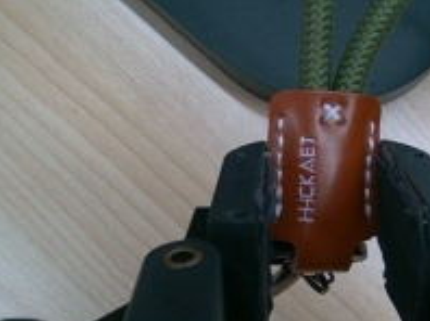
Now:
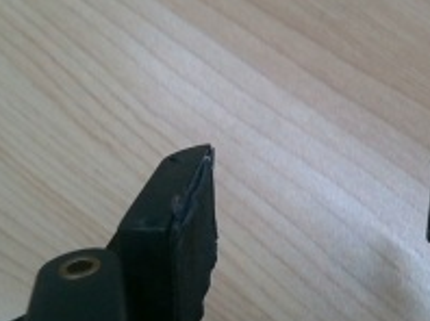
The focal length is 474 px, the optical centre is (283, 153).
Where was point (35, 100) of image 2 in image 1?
[32, 252]
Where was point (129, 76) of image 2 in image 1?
[101, 237]
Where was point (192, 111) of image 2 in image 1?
hidden
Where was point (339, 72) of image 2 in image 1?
hidden
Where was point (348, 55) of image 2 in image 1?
hidden
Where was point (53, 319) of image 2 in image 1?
on the gripper
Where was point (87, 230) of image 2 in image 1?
out of view
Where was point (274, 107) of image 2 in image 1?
hidden
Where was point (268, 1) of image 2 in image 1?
[205, 178]
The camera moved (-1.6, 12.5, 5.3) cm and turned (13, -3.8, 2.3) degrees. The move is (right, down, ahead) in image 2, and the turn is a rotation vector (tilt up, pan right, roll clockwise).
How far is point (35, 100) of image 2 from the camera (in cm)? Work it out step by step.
In image 1: (32, 252)
Lens distortion: small
Corrected for the turn = (32, 252) rotated by (-13, 3.8, -2.3) degrees = (60, 377)
Parallax in y = 377 - 100 = 277 px
Pixels from centre = 377 - 153 = 224 px
Depth = (focal length * move down - pixels from centre * move ahead) / parallax = (474 * 12.5 - 224 * 5.3) / 277 = (5925 - 1187.2) / 277 = 4737.8 / 277 = 17.1 cm
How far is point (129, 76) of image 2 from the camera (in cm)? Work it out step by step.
In image 1: (101, 237)
Lens distortion: small
Corrected for the turn = (101, 237) rotated by (-13, 3.8, -2.3) degrees = (131, 358)
Parallax in y = 358 - 76 = 282 px
Pixels from centre = 358 - 153 = 205 px
Depth = (focal length * move down - pixels from centre * move ahead) / parallax = (474 * 12.5 - 205 * 5.3) / 282 = (5925 - 1086.5) / 282 = 4838.5 / 282 = 17.2 cm
